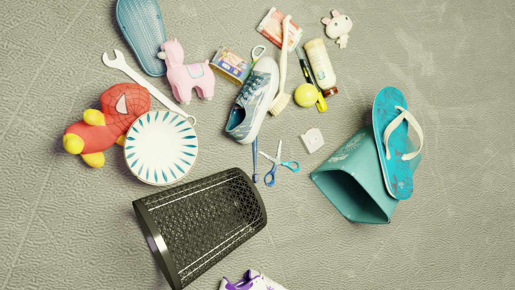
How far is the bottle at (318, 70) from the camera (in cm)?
103.5
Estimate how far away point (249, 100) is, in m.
0.896
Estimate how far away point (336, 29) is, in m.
1.043
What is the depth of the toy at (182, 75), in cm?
89.9
